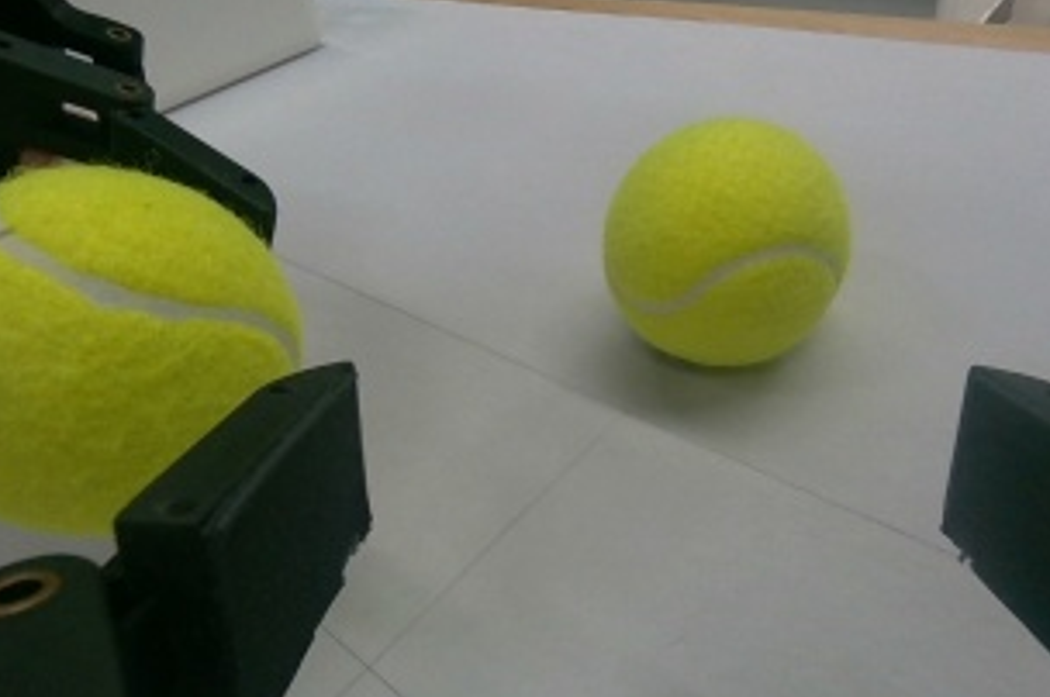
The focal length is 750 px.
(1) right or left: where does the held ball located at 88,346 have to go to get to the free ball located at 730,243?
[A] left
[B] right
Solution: [B] right
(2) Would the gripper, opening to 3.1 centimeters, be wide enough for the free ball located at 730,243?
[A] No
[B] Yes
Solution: [A] No
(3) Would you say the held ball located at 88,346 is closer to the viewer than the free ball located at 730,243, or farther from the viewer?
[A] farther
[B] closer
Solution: [B] closer
